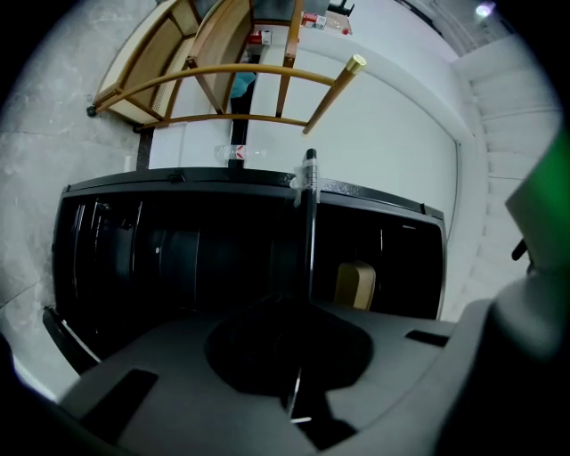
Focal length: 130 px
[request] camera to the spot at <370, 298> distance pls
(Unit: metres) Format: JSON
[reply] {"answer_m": 0.278}
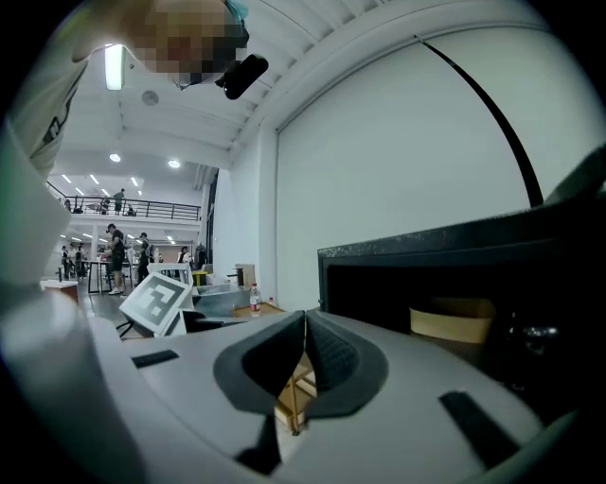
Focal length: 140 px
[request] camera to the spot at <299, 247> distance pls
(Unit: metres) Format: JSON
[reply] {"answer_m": 1.132}
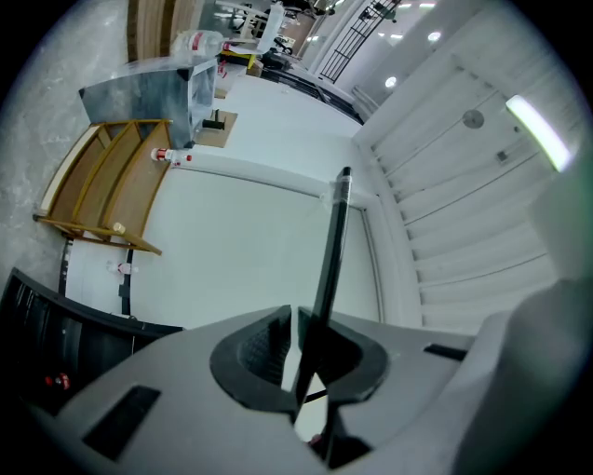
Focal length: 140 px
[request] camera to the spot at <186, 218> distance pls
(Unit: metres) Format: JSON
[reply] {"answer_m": 0.797}
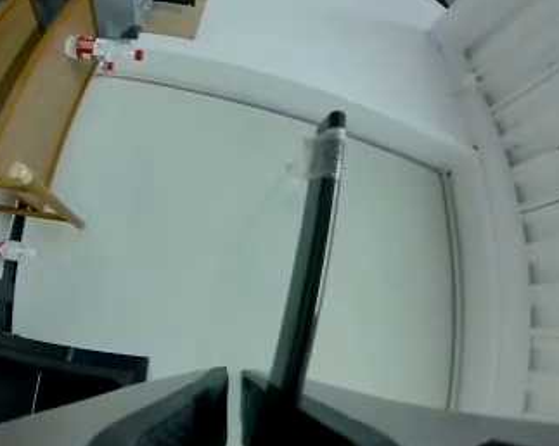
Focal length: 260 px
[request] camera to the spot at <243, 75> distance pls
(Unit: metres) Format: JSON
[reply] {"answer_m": 1.001}
